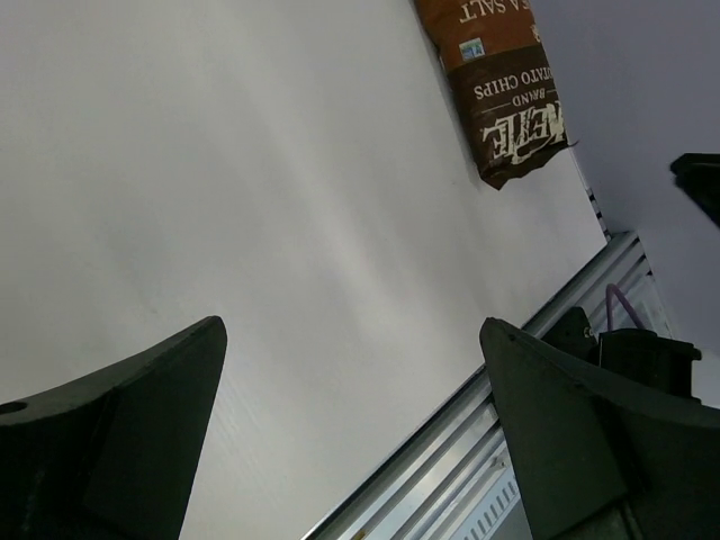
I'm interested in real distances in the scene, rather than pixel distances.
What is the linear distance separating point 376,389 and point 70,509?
1.125ft

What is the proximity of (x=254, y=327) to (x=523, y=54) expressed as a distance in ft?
1.364

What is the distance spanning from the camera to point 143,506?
9.4 centimetres

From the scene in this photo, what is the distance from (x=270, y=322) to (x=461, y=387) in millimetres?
219

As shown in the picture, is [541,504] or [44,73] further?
[44,73]

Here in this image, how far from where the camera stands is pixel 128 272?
30.7cm

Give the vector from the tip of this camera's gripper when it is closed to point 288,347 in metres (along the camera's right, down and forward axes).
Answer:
(-0.059, 0.041, 0.213)

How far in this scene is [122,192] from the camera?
0.311 m

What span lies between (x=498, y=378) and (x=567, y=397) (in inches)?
1.79

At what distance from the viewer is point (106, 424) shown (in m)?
0.080

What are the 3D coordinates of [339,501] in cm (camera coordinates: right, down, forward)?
(-1.9, 19.3, 37.0)

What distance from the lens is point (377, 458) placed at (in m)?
0.394

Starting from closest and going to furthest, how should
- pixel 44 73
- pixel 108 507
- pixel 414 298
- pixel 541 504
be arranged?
1. pixel 108 507
2. pixel 541 504
3. pixel 44 73
4. pixel 414 298

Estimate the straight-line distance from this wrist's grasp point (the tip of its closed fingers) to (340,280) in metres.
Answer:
0.247

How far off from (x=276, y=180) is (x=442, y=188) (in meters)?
0.190

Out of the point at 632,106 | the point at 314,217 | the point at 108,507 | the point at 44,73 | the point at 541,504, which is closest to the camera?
the point at 108,507

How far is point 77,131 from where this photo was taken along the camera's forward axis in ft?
0.986

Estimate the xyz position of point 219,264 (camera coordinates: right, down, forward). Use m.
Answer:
(-0.110, -0.007, 0.341)

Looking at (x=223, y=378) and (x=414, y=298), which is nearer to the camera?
(x=223, y=378)

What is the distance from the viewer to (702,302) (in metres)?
0.662

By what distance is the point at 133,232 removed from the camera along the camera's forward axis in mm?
312

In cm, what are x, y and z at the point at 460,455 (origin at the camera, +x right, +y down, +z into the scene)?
(10.1, 18.4, 44.4)

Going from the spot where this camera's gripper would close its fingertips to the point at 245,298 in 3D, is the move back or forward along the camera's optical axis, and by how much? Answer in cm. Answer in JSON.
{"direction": "forward", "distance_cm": 20.0}

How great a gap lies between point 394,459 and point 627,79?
1.894 feet

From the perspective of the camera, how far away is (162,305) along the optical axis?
31.6 centimetres

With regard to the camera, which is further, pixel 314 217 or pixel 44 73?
pixel 314 217

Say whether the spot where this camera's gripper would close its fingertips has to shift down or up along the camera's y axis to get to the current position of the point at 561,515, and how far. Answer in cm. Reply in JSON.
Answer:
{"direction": "down", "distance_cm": 3.4}
